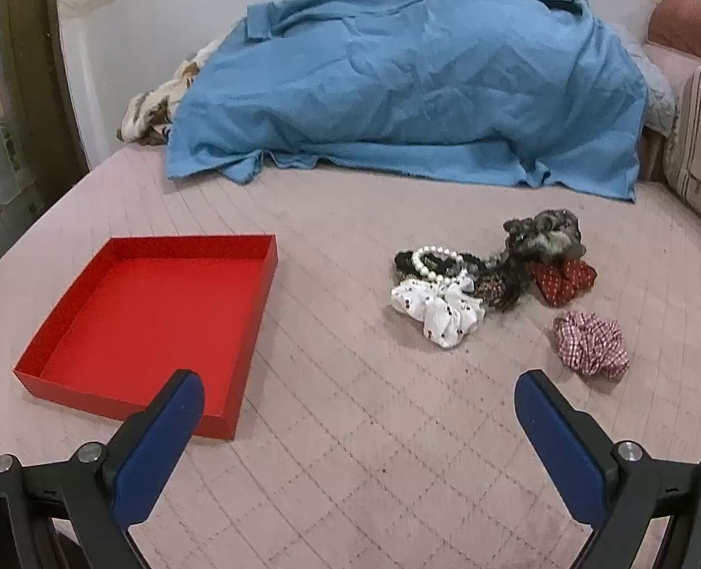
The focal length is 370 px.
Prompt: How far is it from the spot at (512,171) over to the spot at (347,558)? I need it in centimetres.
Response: Roughly 63.9 cm

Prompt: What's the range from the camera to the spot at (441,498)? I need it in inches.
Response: Roughly 8.5 in

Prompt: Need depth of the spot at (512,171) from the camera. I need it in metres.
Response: Roughly 0.601 m

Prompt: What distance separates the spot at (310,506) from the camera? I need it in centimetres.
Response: Roughly 21.4 cm

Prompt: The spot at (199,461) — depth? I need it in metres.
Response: Roughly 0.236 m

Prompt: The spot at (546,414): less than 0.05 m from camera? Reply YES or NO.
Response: NO

